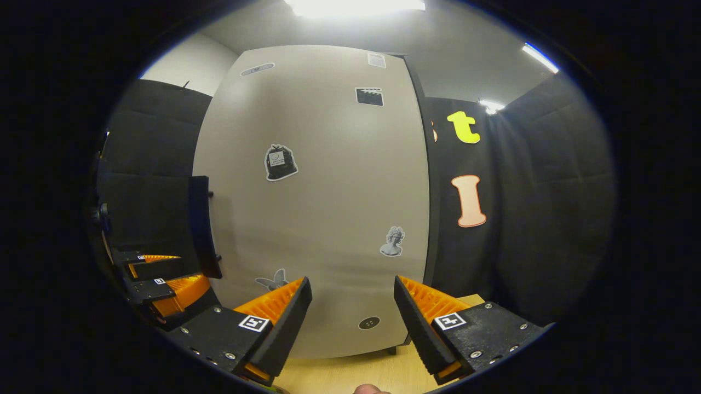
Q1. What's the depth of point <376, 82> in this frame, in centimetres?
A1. It's 23.7 cm away.

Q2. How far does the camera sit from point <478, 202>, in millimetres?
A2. Somewhere near 720 mm.

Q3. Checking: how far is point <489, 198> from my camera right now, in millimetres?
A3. Roughly 708 mm.

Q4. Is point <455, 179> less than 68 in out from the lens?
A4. Yes

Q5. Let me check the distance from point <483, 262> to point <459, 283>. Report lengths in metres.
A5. approx 0.178 m

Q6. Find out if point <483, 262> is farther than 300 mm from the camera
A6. Yes

